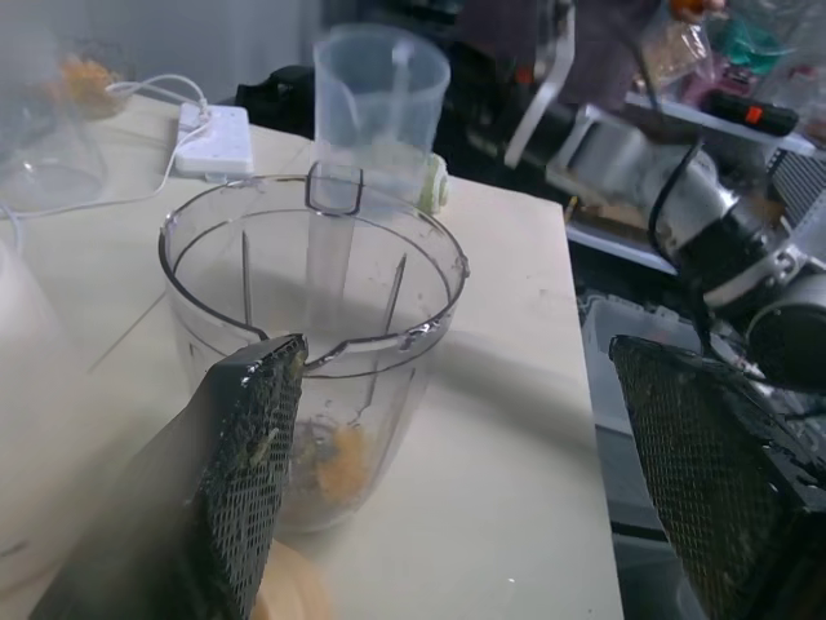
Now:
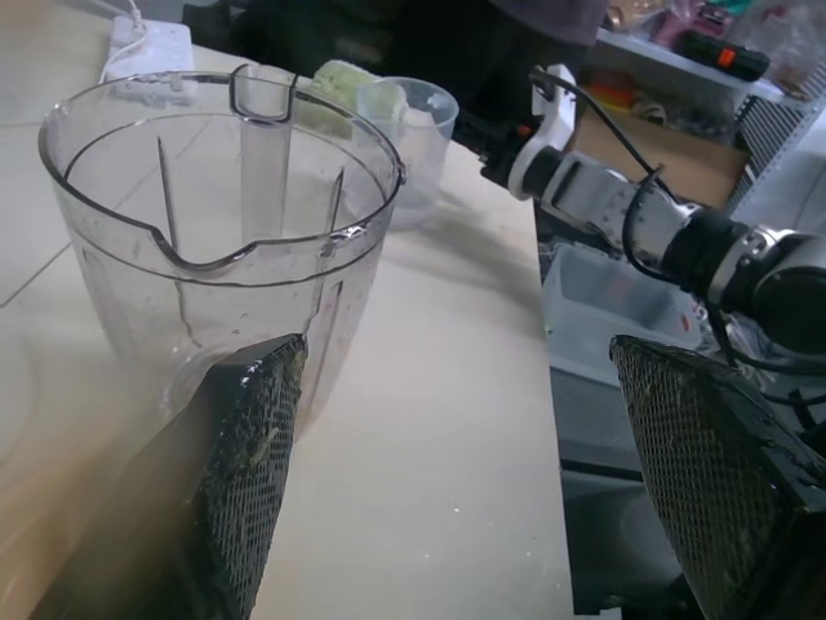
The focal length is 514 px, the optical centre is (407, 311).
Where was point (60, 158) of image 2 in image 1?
[171, 257]
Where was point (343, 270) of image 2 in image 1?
[417, 359]
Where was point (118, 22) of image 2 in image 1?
[185, 108]
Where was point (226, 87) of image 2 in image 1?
[302, 185]
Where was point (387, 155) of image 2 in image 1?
[450, 247]
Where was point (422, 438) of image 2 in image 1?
[475, 506]
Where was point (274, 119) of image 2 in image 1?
[343, 212]
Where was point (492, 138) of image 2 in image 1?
moved
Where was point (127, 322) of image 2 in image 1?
hidden
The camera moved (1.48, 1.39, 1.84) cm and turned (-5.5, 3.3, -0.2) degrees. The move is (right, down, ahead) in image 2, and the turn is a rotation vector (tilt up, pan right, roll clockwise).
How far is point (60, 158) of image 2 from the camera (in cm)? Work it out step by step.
Match in image 1: (171, 257)
Lens distortion: small
Without the rotation = (171, 257) rotated by (5.5, -3.3, 0.2) degrees = (130, 203)
Disparity in x = 130 - 60 = 70 px
Pixels from centre = 130 - 407 = -277 px
Depth = (focal length × move right - pixels from centre × move ahead) / disparity = (514 × 1.48 - (-277) × 1.84) / 70 = (760.72 - (-509.68)) / 70 = 1270.4 / 70 = 18.1 cm
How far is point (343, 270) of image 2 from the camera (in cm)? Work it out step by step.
Match in image 1: (417, 359)
Lens distortion: small
Without the rotation = (417, 359) rotated by (5.5, -3.3, 0.2) degrees = (387, 310)
Disparity in x = 387 - 343 = 44 px
Pixels from centre = 387 - 407 = -20 px
Depth = (focal length × move right - pixels from centre × move ahead) / disparity = (514 × 1.48 - (-20) × 1.84) / 44 = (760.72 - (-36.8)) / 44 = 797.52 / 44 = 18.1 cm
